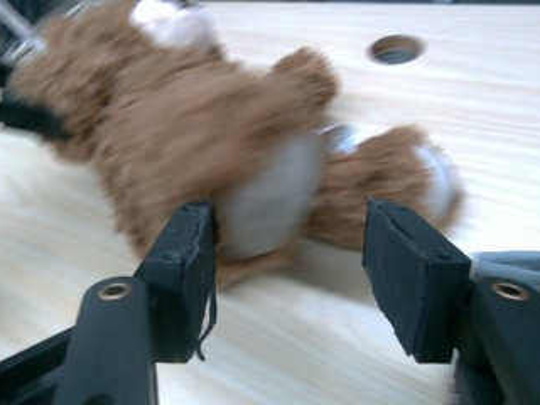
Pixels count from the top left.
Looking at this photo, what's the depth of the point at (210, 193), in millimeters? Roughly 147 millimeters.
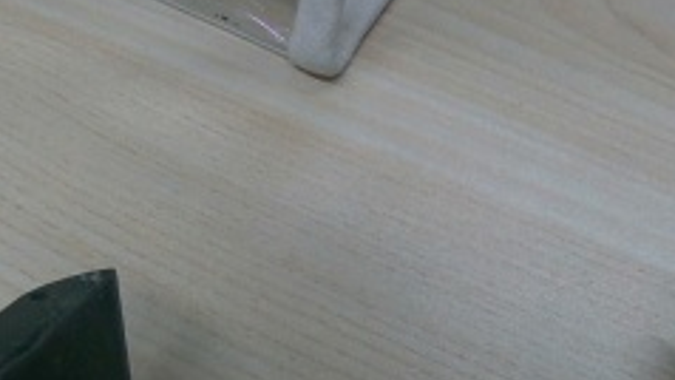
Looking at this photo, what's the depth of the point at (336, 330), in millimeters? Roughly 102 millimeters.
